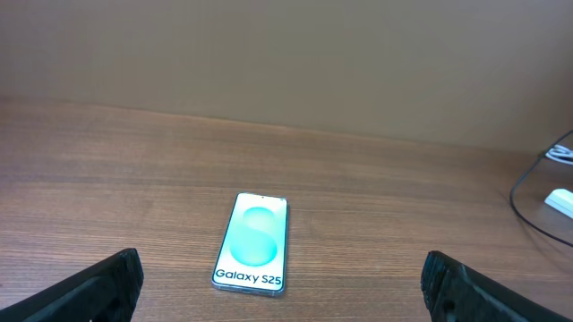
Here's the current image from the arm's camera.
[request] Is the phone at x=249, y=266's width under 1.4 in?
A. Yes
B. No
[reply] B
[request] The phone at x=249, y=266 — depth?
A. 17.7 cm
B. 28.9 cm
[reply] B
